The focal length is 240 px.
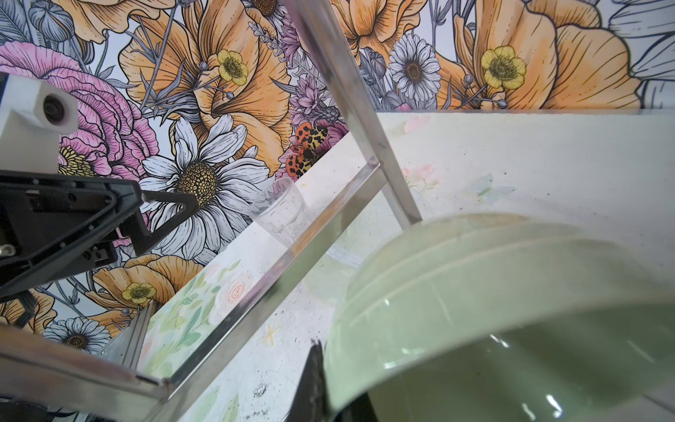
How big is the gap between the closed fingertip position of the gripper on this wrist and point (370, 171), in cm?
8.9

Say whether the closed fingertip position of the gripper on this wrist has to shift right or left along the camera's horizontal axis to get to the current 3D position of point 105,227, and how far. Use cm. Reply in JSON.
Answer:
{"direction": "left", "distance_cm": 13.7}

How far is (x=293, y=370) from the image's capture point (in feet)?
0.838

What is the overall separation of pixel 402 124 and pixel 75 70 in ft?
1.944

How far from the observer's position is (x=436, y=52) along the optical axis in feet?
1.294

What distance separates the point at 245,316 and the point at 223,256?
1.550ft

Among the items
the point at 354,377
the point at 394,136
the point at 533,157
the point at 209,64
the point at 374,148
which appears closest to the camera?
the point at 354,377

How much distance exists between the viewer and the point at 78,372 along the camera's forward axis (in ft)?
0.270

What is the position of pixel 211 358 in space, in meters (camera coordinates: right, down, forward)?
(-0.054, 0.056, 0.106)

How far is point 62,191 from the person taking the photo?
13.6 cm

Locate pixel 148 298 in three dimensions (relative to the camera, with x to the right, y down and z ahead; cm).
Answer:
(-45.5, 17.3, 59.1)

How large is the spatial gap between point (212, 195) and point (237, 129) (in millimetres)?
160

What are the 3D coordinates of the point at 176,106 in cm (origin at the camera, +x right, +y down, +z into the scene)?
(-31.7, -22.6, 48.6)

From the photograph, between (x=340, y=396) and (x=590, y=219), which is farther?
(x=590, y=219)

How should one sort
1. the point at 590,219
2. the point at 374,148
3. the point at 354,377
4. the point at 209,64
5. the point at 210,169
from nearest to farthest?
the point at 354,377 < the point at 374,148 < the point at 590,219 < the point at 209,64 < the point at 210,169

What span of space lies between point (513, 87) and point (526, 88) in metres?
0.016

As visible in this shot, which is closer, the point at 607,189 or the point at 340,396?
the point at 340,396

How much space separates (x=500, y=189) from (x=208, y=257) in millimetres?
636

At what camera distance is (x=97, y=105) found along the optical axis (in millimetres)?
438

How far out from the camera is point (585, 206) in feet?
0.665

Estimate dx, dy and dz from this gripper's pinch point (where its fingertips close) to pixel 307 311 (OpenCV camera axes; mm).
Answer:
(-28, 53, 203)

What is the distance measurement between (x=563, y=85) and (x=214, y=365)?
0.439 metres

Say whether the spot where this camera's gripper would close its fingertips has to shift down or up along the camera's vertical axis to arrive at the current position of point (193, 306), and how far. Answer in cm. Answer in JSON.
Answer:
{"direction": "down", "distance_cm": 10.2}

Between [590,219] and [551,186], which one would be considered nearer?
[590,219]

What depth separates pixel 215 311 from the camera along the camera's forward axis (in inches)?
16.24

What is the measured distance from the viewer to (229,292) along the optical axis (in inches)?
16.82

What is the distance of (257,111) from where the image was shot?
1.813 ft
